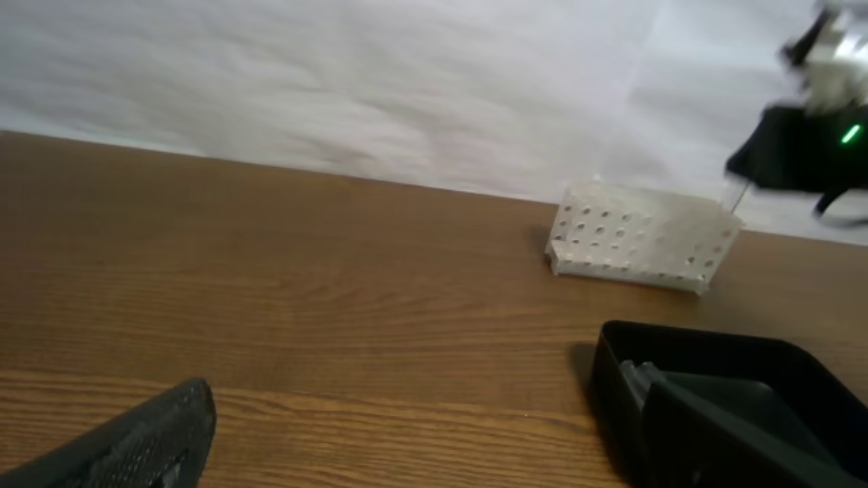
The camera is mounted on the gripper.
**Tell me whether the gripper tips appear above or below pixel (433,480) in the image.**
above

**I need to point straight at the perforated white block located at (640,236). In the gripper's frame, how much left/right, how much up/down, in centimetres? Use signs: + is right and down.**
[22, 13]

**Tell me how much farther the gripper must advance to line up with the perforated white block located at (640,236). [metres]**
0.36

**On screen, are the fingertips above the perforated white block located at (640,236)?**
no

